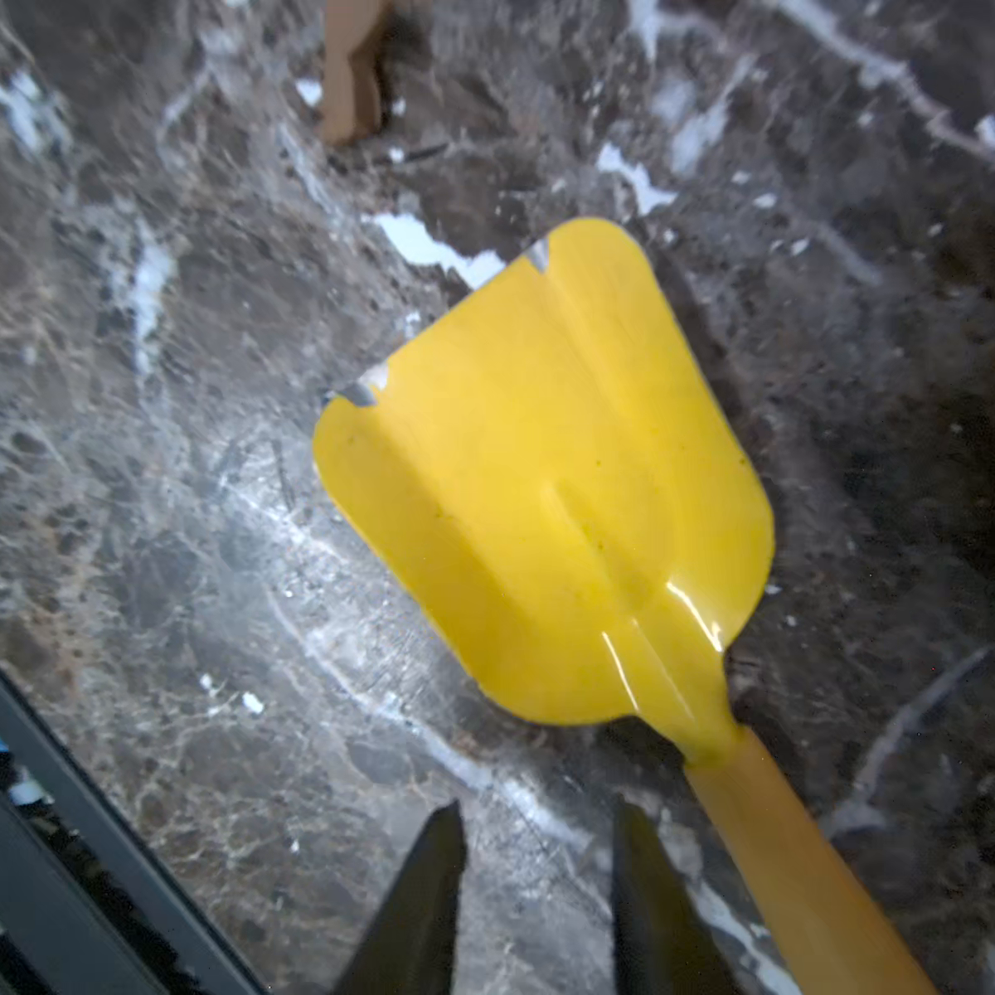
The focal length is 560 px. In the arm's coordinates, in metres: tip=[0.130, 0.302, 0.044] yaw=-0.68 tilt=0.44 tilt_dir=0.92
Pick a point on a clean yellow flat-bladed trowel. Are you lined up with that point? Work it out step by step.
Clean yellow flat-bladed trowel: at (545, 482)
Where the gripper would land: (536, 742)
Gap right in the picture: about 0.001 m
Gap up in the picture: about 0.056 m
Picture right, in the arm's axes = (cos(yaw), sin(yaw)) = (cos(-0.68), sin(-0.68)) = (0.778, -0.629)
Picture up, in the arm's axes = (-sin(yaw), cos(yaw)) = (0.629, 0.778)
Move = gap right * picture right + gap up * picture up = 0.001 * (0.778, -0.629) + 0.056 * (0.629, 0.778) = (0.036, 0.043) m
Goal = tip + move = (0.130, 0.302) + (0.036, 0.043) = (0.166, 0.345) m
Distance to move = sqrt(0.036^2 + 0.043^2) = 0.056 m
Lined up (within 0.02 m)? 0.056 >= 0.02, so no
